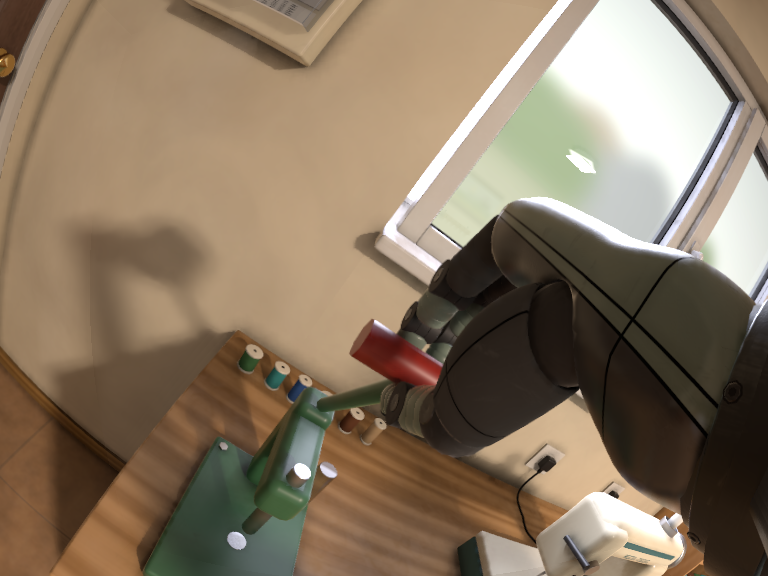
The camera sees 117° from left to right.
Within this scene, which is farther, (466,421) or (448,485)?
(448,485)

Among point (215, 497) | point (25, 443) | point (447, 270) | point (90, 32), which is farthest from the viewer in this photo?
point (25, 443)

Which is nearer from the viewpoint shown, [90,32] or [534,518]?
[90,32]

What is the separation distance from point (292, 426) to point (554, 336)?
1.134 feet

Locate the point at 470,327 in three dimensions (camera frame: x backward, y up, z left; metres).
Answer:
(-0.105, -0.011, -0.025)

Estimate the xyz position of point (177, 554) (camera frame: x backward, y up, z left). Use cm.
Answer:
(-28.2, -28.1, 21.8)

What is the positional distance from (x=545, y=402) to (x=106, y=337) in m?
1.03

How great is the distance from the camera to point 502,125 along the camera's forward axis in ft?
2.31

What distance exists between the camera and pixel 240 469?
44.2cm

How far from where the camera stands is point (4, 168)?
0.58 meters

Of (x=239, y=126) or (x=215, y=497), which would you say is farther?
(x=239, y=126)

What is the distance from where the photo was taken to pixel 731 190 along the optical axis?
2.269ft

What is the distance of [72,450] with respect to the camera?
84.6cm

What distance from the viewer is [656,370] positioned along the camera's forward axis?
0.177 feet

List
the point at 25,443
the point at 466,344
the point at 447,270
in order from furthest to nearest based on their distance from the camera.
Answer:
the point at 25,443, the point at 447,270, the point at 466,344

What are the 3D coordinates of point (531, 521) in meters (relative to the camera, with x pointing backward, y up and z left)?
(-0.780, -0.598, -0.378)

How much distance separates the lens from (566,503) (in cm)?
92.8

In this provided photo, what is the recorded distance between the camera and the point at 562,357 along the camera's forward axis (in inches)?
3.21

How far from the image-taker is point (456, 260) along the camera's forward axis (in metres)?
0.17

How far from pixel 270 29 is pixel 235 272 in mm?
470

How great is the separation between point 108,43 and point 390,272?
843 millimetres

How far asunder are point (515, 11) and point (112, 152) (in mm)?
889

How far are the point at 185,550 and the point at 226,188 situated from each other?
24.14 inches
